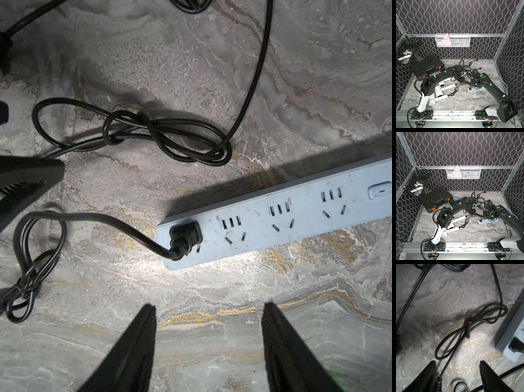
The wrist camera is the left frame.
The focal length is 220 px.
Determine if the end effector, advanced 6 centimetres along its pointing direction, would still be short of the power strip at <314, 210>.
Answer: Yep
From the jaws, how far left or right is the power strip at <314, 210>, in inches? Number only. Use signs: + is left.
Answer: -3.4
